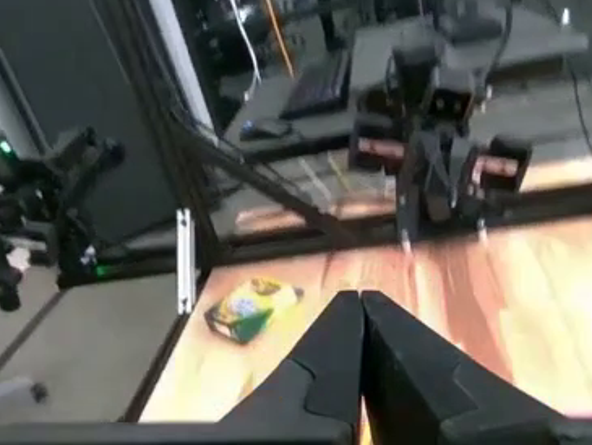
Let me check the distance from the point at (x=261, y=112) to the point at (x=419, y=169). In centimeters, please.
75.2 centimeters.
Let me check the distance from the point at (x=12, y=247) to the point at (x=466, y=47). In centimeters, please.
93.9 centimeters.
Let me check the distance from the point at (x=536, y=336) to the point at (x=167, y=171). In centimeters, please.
52.5 centimeters.
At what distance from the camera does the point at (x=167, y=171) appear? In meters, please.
0.759 meters.
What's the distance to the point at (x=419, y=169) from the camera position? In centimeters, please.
56.1 centimeters.
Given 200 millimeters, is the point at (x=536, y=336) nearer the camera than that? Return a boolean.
False
